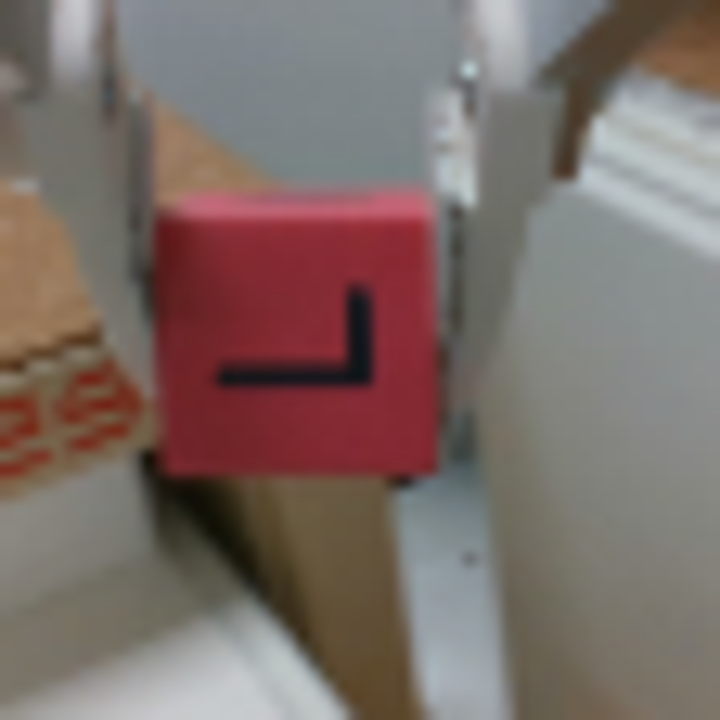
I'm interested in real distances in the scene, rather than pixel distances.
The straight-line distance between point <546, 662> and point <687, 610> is 11.0 centimetres.
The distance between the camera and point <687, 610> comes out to 38.9 centimetres.
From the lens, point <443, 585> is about 89.9 centimetres away.
